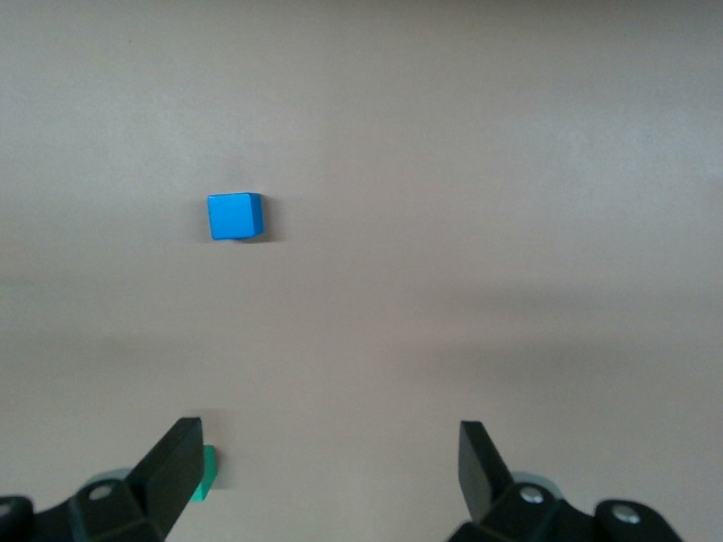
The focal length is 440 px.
What's the depth to the table at pixel (329,469)? A rough figure will do.
=> 0.59 m
Compute the depth of the spot at pixel (244,315) in camera coordinates. A rough figure will do.
=> 0.55 m
The spot at pixel (332,370) is how far from the camera? A rough figure will do.
=> 0.57 m
